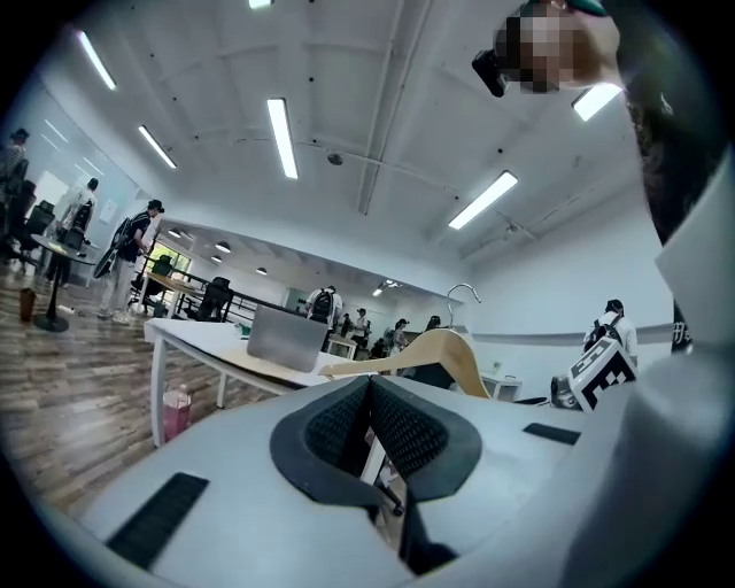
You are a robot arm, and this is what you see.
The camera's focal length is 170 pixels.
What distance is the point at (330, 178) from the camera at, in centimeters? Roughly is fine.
335 cm
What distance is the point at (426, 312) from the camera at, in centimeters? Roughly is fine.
594 cm
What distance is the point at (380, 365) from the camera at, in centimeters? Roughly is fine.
27 cm
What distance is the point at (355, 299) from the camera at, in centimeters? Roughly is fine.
588 cm
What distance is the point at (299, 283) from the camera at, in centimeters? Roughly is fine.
575 cm
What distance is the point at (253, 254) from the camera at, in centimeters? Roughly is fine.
557 cm
